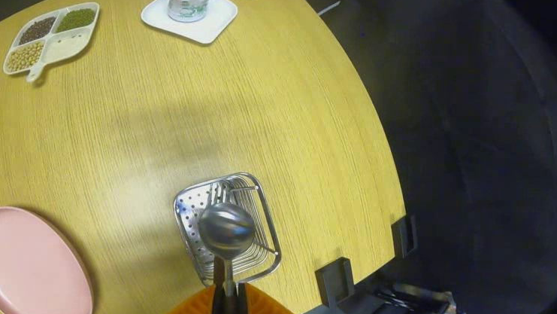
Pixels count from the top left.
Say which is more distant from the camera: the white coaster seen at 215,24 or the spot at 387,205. The spot at 387,205.
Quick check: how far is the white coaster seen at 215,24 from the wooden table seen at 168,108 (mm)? 201 millimetres.
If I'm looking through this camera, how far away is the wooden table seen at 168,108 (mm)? 287 millimetres.
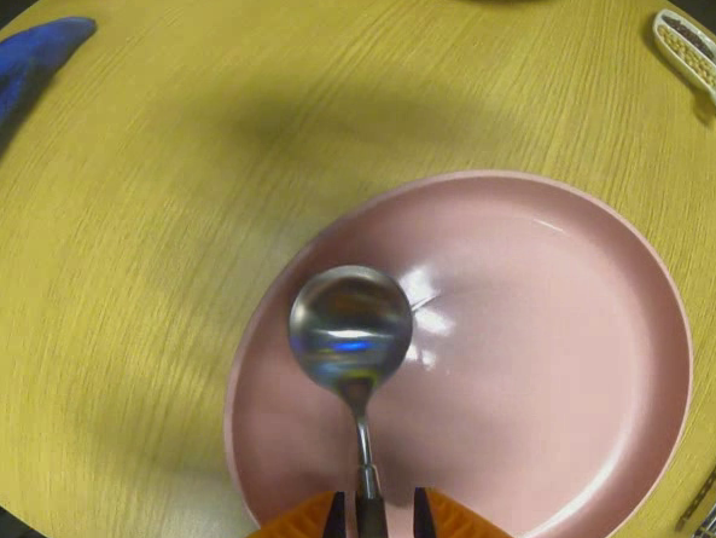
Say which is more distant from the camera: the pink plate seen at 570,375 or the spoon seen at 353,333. The pink plate.
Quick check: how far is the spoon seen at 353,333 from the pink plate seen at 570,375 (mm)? 105 millimetres.
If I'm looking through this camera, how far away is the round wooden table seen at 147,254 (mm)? 153 millimetres.
